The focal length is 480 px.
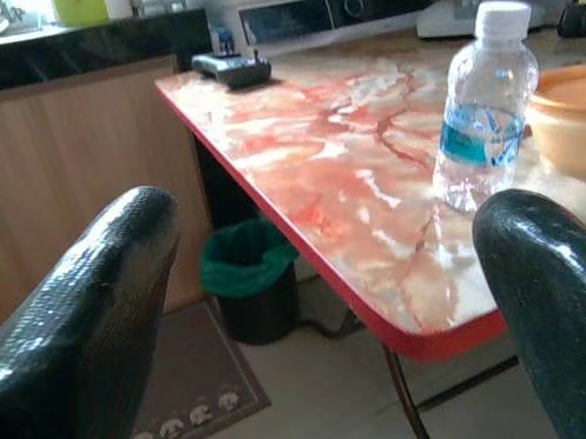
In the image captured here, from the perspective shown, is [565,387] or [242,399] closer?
[565,387]

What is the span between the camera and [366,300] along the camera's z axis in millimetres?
251

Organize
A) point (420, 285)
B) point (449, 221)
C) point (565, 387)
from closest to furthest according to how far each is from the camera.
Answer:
point (565, 387) → point (420, 285) → point (449, 221)

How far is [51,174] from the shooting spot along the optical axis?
1.09m

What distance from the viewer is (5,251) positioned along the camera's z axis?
1119 millimetres

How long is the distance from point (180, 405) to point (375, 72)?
872 mm

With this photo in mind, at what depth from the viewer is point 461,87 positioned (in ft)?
0.94

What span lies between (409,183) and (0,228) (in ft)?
3.45

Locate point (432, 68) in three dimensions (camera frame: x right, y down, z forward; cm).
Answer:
(20.7, -22.5, 69.2)

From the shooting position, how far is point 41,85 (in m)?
1.00

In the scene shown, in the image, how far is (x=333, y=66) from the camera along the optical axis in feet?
2.64

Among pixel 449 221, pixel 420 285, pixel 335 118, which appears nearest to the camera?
pixel 420 285

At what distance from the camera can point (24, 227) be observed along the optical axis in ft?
3.67

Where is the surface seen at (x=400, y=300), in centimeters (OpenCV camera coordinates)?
(5.5, 4.1, 24.5)

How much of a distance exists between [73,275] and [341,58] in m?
0.85

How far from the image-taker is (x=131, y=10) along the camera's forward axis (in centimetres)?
107.9

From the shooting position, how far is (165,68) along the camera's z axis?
3.617 ft

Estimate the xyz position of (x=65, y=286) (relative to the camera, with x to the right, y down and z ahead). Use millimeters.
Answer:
(-32, 9, 67)

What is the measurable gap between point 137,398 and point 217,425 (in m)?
1.09

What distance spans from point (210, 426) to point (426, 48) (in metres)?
0.90

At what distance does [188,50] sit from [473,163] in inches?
37.71

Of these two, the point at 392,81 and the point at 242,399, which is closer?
the point at 392,81

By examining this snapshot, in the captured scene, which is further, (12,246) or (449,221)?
(12,246)
